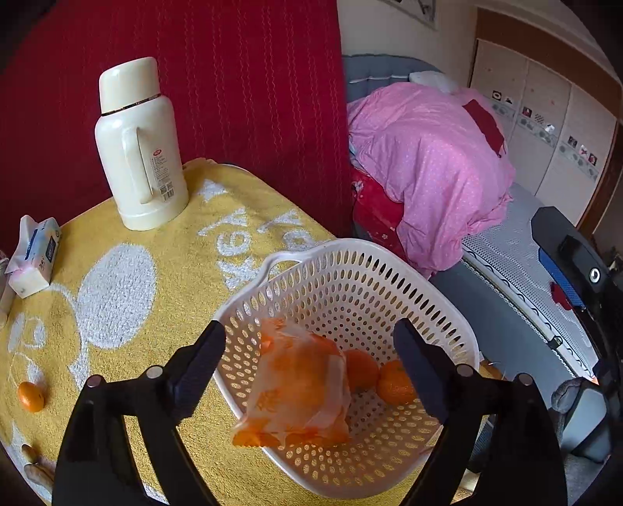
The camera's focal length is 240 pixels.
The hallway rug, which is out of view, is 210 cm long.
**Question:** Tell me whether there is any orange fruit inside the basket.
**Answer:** Yes, there is.

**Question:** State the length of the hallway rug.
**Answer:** 210 cm

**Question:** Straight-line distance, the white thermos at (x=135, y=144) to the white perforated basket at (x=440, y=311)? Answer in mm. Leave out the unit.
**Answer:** 341

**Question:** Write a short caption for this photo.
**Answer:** A robot gripper hovers over household items on a covered table, with a bed in the background.

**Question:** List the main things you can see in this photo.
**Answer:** Thermos, basket, oranges, plastic bag, yellow towel, bed, pink bedding, cabinet, gripper

